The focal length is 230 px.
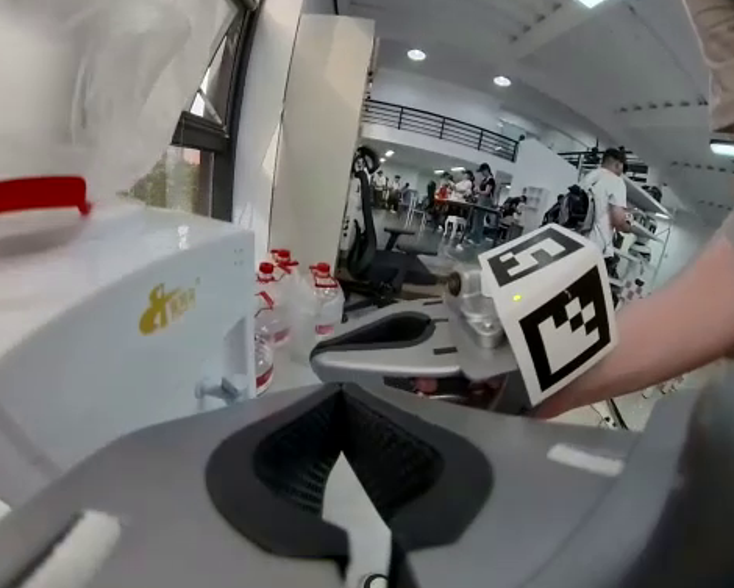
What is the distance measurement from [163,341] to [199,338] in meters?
0.045

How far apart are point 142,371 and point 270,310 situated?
27.81 inches

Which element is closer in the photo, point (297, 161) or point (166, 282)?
point (166, 282)

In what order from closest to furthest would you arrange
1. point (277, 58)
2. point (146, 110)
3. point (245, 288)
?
point (146, 110) → point (245, 288) → point (277, 58)

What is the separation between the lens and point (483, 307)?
15.1cm

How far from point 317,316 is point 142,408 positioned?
101.9cm

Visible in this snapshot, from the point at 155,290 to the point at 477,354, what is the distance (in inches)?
7.93

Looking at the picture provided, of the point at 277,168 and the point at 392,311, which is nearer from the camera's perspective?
the point at 392,311

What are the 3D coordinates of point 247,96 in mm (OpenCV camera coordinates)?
(-615, -1042, 900)

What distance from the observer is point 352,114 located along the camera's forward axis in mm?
998

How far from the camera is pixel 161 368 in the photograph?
5.01 inches

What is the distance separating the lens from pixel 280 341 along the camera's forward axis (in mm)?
1063

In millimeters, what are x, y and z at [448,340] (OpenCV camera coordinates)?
(54, 31, 152)

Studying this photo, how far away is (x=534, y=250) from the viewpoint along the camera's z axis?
0.424 feet

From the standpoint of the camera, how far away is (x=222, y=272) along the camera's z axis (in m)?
0.195

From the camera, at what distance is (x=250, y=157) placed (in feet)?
3.459

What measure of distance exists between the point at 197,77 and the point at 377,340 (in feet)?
0.865

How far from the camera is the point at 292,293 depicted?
3.401ft

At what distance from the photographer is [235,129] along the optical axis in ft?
3.181

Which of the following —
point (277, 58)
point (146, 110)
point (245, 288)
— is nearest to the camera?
point (146, 110)

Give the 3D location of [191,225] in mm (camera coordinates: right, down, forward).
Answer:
(-167, -63, 183)

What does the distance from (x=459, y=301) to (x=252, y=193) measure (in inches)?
52.33

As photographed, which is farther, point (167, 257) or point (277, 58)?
point (277, 58)
